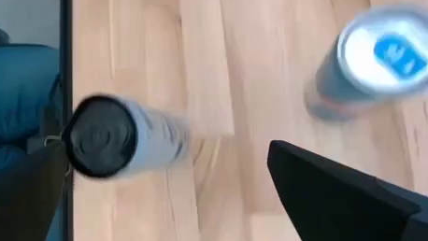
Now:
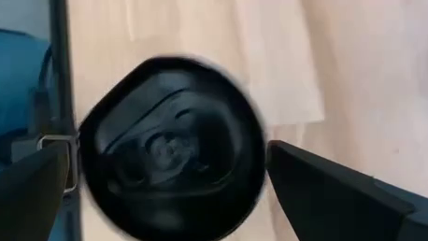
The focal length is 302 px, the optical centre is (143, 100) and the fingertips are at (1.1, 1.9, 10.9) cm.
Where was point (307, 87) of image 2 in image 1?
[225, 111]
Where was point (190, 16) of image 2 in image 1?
[152, 55]
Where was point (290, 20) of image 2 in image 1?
[217, 62]
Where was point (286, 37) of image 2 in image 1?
[213, 75]
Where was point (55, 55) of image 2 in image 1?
[62, 79]
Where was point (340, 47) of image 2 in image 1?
[248, 84]
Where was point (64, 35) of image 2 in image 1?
[69, 66]
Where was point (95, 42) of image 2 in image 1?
[89, 72]
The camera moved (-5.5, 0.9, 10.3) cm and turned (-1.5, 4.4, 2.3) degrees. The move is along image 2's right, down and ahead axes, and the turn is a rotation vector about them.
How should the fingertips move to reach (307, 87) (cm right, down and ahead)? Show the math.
Match in image 1: (225, 111)
Lens distortion: small
Without the rotation = (225, 111) rotated by (1.5, -4.4, -2.3) degrees = (201, 100)
Disparity in x = 201 - 307 = -106 px
Pixels from centre = 201 - 143 = 58 px
Depth = (focal length * move right - pixels from centre * move ahead) / disparity = (302 * (-5.5) - 58 * 10.3) / (-106) = (-1661 - 597.4) / (-106) = -2258.4 / (-106) = 21.3 cm
Right of the camera = (x - centre x) * depth / focal length = (307 - 143) * 21.3 / 302 = 11.6 cm
Down from the camera = (y - centre y) * depth / focal length = (87 - 100) * 21.3 / 302 = -0.9 cm
From the fingertips = (right, down, depth) - fingertips = (11.6, -0.9, 21.3) - (1.1, 1.9, 10.9) = (10.5, -2.8, 10.4) cm
If I closed now, would that point be between the fingertips? no
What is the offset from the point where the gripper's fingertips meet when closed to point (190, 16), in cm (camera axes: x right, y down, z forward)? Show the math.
Match in image 1: (152, 55)
Lens distortion: small
Without the rotation = (152, 55) rotated by (1.5, -4.4, -2.3) degrees = (127, 47)
Disparity in x = 127 - 190 = -63 px
Pixels from centre = 127 - 143 = -16 px
Depth = (focal length * move right - pixels from centre * move ahead) / disparity = (302 * (-5.5) - (-16) * 10.3) / (-63) = (-1661 - (-164.8)) / (-63) = -1496.2 / (-63) = 23.7 cm
Right of the camera = (x - centre x) * depth / focal length = (190 - 143) * 23.7 / 302 = 3.7 cm
Down from the camera = (y - centre y) * depth / focal length = (16 - 100) * 23.7 / 302 = -6.6 cm
From the fingertips = (right, down, depth) - fingertips = (3.7, -6.6, 23.7) - (1.1, 1.9, 10.9) = (2.6, -8.5, 12.8) cm
If I closed now, would that point be between the fingertips? no
